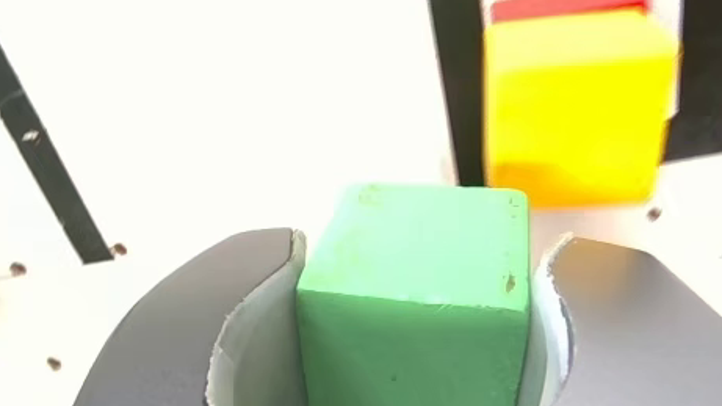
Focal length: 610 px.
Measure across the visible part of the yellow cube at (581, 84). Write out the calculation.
True size ≈ 5.2 cm
Opposite edges: (581, 14), (581, 204)
Size in the image = 204 - 14 = 190 px
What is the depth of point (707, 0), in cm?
19.6
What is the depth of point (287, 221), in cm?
27.4
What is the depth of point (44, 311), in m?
0.337
